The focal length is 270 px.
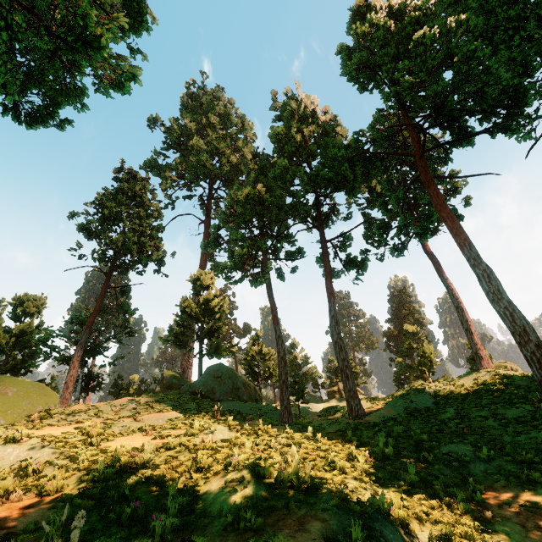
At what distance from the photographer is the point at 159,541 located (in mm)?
4699

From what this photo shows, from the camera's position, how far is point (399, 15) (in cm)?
1644

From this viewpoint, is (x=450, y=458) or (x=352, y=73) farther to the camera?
(x=352, y=73)

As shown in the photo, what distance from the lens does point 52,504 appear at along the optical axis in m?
5.90

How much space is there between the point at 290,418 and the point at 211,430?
7.11m

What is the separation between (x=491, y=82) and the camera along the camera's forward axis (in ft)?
40.9

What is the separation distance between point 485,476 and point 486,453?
0.85 metres

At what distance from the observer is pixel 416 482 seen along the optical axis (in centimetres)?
711

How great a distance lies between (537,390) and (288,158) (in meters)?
21.6

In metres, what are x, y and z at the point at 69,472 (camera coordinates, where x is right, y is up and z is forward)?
(-5.40, -5.43, 7.28)

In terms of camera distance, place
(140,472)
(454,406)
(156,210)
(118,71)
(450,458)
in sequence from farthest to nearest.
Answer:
(156,210)
(454,406)
(450,458)
(118,71)
(140,472)

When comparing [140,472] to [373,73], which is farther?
[373,73]

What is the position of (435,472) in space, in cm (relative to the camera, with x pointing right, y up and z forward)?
(499, -611, 820)

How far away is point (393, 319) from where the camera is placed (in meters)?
59.3

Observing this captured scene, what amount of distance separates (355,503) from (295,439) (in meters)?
5.67

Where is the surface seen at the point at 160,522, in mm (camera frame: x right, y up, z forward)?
(-1966, -4466, 4820)

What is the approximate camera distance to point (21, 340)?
30.6 m

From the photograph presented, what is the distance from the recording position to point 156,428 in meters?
12.2

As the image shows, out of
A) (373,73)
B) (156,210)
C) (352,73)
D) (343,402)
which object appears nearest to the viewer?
(352,73)

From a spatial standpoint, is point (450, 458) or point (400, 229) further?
point (400, 229)

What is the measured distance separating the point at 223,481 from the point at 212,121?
47.3m

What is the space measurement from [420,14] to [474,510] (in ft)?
71.6

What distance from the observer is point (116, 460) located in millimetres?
7121
